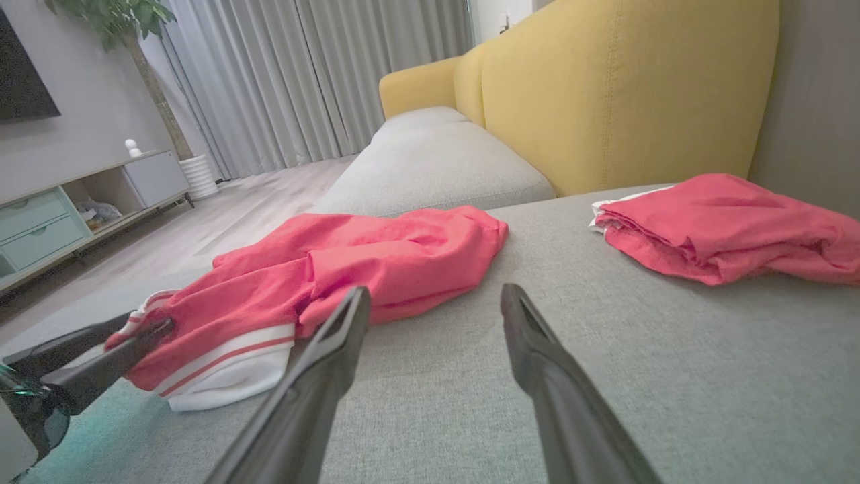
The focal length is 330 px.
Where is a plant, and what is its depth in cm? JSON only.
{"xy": [117, 17], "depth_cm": 234.5}
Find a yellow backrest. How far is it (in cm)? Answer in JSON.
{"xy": [619, 86], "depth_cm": 52.5}
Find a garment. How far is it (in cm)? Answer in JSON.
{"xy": [258, 303], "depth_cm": 24.7}
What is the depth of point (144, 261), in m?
1.833
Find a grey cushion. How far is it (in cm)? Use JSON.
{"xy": [721, 365], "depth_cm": 19.6}
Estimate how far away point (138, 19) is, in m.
2.371
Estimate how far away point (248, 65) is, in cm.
323.9
